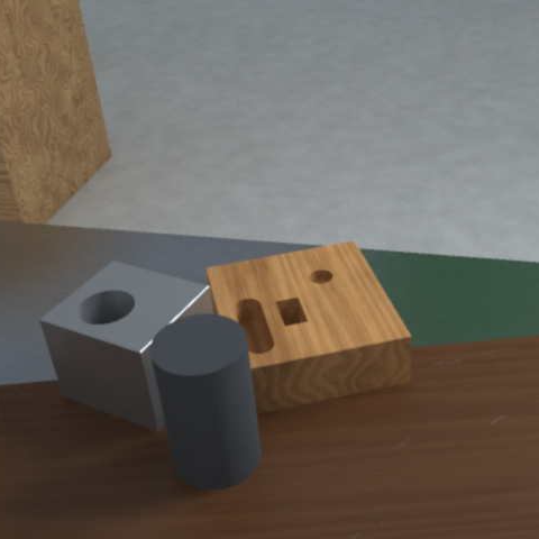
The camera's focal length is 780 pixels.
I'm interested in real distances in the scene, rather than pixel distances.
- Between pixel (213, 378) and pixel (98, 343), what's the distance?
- roughly 0.084 m
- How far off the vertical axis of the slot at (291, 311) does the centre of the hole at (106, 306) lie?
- roughly 0.097 m
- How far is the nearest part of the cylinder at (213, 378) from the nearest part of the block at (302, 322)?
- roughly 0.006 m
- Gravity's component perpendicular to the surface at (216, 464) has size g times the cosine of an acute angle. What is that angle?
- roughly 90 deg
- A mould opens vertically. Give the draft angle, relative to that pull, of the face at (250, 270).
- roughly 90 deg
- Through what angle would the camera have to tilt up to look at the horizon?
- roughly 33 deg
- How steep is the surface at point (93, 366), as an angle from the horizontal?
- roughly 90 deg
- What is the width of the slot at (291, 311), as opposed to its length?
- roughly 0.013 m
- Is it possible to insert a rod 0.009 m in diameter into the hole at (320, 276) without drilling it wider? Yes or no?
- yes
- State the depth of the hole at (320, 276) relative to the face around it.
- roughly 0.007 m
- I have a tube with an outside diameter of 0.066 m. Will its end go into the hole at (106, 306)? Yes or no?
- no
